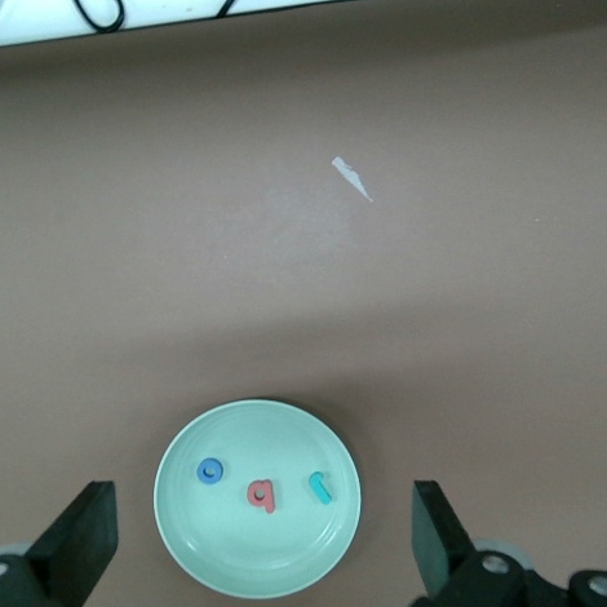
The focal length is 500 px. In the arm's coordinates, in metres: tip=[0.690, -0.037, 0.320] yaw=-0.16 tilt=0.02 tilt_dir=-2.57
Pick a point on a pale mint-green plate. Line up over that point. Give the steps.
Pale mint-green plate: at (248, 552)
Going straight down, the gripper lands at: (291, 333)
Error right in the image ≈ -0.047 m
Error up in the image ≈ -0.220 m
Image right, in the arm's axes = (cos(yaw), sin(yaw)) = (cos(-0.16), sin(-0.16)) = (0.987, -0.159)
Image up, in the arm's axes = (-sin(yaw), cos(yaw)) = (0.159, 0.987)
Move = error right × image right + error up × image up = -0.047 × (0.987, -0.159) + (-0.220) × (0.159, 0.987) = (-0.081, -0.210) m
Goal = tip + move = (0.690, -0.037) + (-0.081, -0.210) = (0.609, -0.247) m
Length of the move = √((-0.081)² + (-0.210)²) = 0.225 m
Lined up already (within 0.02 m)? 0.225 ≥ 0.02, so no
